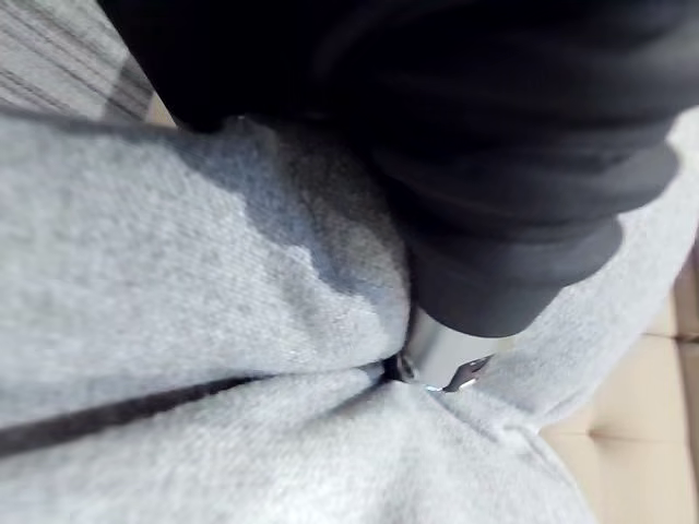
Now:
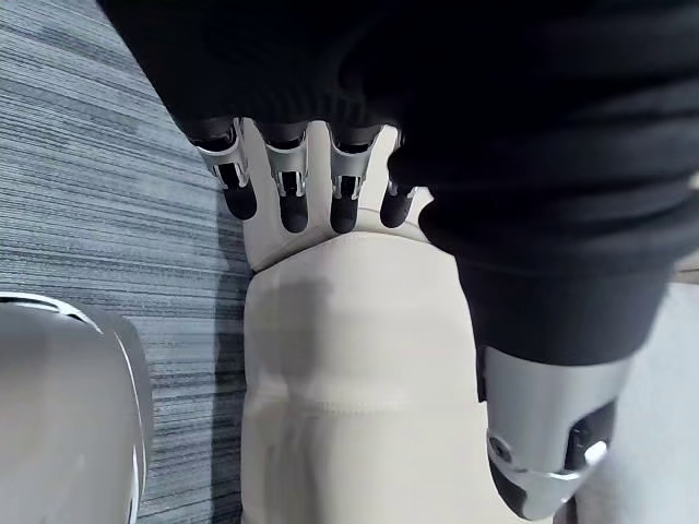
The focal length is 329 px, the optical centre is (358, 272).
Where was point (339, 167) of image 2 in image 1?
moved
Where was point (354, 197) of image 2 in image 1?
moved
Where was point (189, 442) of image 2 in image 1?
out of view
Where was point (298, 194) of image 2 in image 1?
moved
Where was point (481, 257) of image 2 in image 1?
on the gripper
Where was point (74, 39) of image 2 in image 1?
out of view
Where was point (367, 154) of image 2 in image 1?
moved
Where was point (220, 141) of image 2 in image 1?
on the gripper
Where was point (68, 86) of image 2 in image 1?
out of view
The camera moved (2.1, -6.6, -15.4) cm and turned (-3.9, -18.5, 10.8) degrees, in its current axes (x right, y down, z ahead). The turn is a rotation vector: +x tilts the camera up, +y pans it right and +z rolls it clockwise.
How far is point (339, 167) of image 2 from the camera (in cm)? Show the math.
Same point in image 1: it moved, so can't triangulate
Depth by eye ≈ 14.6 cm
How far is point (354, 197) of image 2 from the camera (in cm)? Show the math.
Same point in image 1: it moved, so can't triangulate
Depth by eye ≈ 17.0 cm
